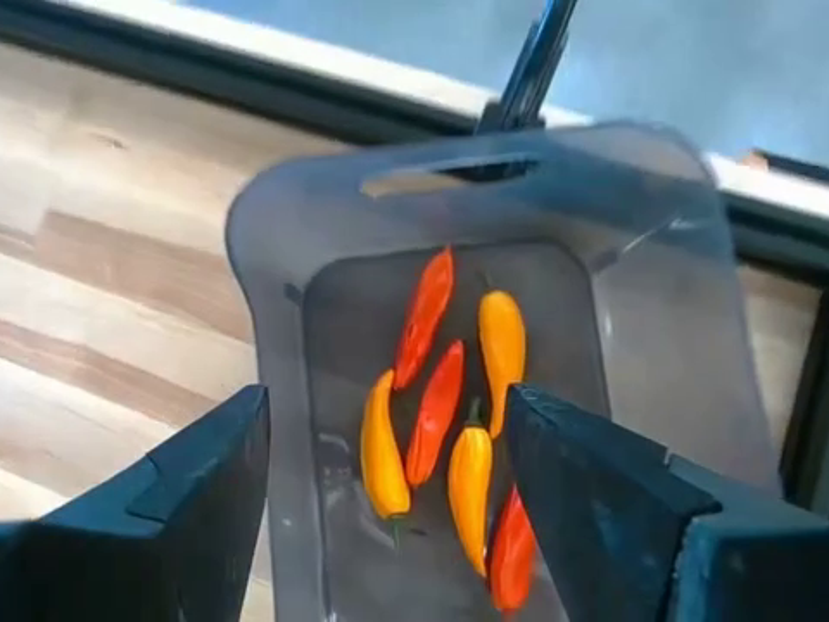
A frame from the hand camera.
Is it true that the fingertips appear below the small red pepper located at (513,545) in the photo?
no

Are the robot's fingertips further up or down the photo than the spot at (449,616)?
up

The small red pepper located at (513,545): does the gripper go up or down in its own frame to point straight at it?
down

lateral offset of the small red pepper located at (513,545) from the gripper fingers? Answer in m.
0.051 m right

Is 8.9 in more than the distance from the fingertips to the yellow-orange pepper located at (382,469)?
yes

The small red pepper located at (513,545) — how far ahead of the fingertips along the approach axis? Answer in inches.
2.6 in

